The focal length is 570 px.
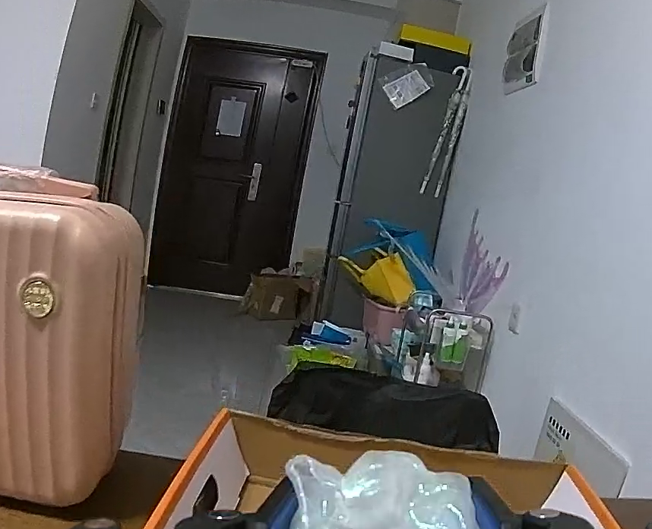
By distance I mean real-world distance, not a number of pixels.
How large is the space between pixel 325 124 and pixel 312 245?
102.5 centimetres

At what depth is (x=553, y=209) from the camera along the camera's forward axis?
5.503ft

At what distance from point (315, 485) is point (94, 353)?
30.2 centimetres

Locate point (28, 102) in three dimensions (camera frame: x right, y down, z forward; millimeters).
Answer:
(-1389, -793, 2327)

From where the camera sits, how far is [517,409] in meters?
1.670

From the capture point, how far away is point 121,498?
0.433m

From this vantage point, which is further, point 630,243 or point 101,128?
point 101,128

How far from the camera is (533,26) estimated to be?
6.577 ft

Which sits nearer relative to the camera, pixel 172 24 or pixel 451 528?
pixel 451 528

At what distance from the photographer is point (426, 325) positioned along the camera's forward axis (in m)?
1.992

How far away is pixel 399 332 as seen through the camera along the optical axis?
2.415 metres

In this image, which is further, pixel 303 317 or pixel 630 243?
pixel 303 317

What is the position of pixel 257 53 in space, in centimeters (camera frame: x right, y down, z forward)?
(-59.4, -176.6, 449.9)

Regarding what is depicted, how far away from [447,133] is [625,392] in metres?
2.047

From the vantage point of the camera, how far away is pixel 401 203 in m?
2.975

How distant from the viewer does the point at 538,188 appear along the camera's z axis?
181.0cm

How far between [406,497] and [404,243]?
2.460 m

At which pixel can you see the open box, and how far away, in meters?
(245, 472), 0.490 meters
